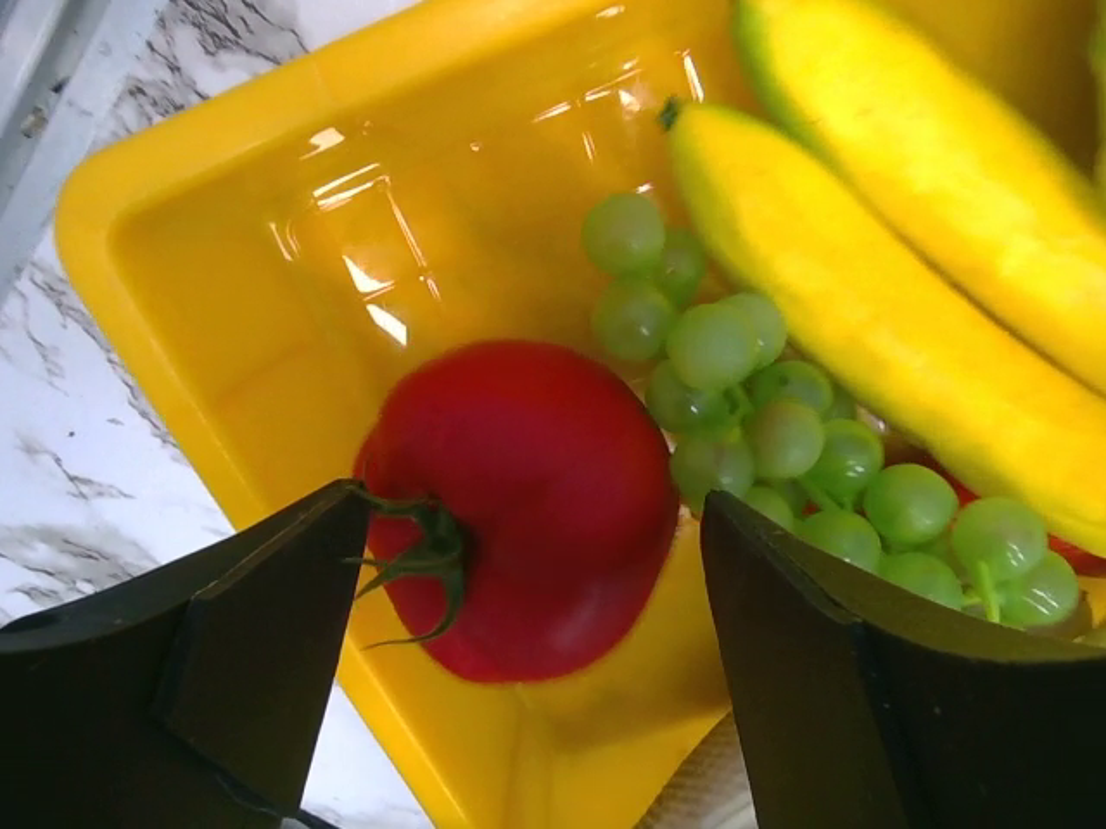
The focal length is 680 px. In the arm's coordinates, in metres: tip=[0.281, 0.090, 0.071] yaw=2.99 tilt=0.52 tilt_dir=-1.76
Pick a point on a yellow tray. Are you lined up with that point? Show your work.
Yellow tray: at (370, 208)
Where the gripper would land: (528, 508)
Gap right in the picture ≈ -0.043 m
Gap up in the picture ≈ 0.060 m
Picture right, in the arm's axes = (cos(yaw), sin(yaw)) = (cos(2.99), sin(2.99)) = (-0.989, 0.151)
Picture up, in the arm's axes = (-sin(yaw), cos(yaw)) = (-0.151, -0.989)
Move = gap right × picture right + gap up × picture up = -0.043 × (-0.989, 0.151) + 0.060 × (-0.151, -0.989) = (0.033, -0.066) m
New position = tip + move = (0.281, 0.090) + (0.033, -0.066) = (0.314, 0.024) m
Length of the move = √(0.033² + (-0.066)²) = 0.074 m
Lined up (within 0.02 m)? 0.074 ≥ 0.02, so no
